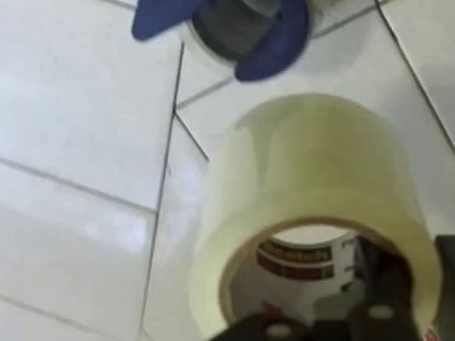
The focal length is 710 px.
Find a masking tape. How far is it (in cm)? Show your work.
Location: (305, 162)
Edges: (202, 217), (420, 210)
Size in pixels = sqrt((420 - 202)^2 + (217 - 210)^2) = 218 px
Real size ≈ 4.8 cm
Depth = focal length * real size / size in pixels = 710 * 4.8 / 218 = 15.6 cm
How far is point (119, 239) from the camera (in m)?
0.40
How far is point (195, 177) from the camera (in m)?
0.36
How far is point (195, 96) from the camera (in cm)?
33.1
